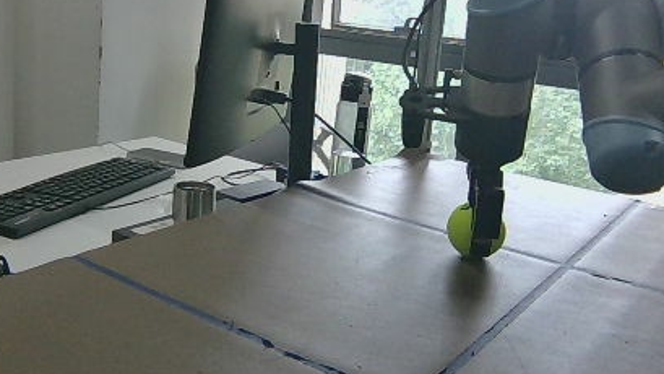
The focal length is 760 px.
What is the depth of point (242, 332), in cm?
65.7
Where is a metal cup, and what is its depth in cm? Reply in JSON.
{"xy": [192, 197], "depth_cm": 100.0}
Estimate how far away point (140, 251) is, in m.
0.829
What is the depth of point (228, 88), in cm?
111.3
